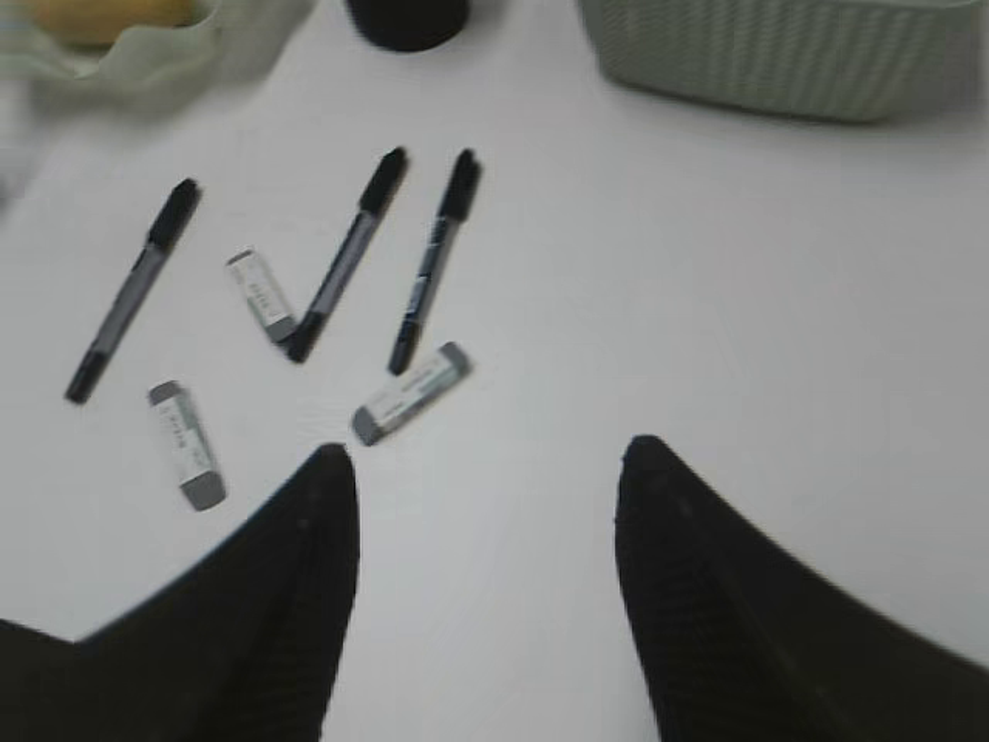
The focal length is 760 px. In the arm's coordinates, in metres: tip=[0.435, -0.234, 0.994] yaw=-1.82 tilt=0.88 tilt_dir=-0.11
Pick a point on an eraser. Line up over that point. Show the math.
Eraser: at (410, 393)
Where the gripper would land: (564, 618)
Offset right in the image ≈ -0.064 m
Offset up in the image ≈ 0.097 m
Image right, in the arm's axes = (cos(yaw), sin(yaw)) = (cos(-1.82), sin(-1.82)) = (-0.247, -0.969)
Image up, in the arm's axes = (-sin(yaw), cos(yaw)) = (0.969, -0.247)
Move = offset right × image right + offset up × image up = -0.064 × (-0.247, -0.969) + 0.097 × (0.969, -0.247) = (0.110, 0.038) m
Target = tip + move = (0.435, -0.234) + (0.110, 0.038) = (0.545, -0.196) m
Length of the move = √(0.110² + 0.038²) = 0.116 m
Lined up before moving (within 0.02 m)? 0.116 ≥ 0.02, so no
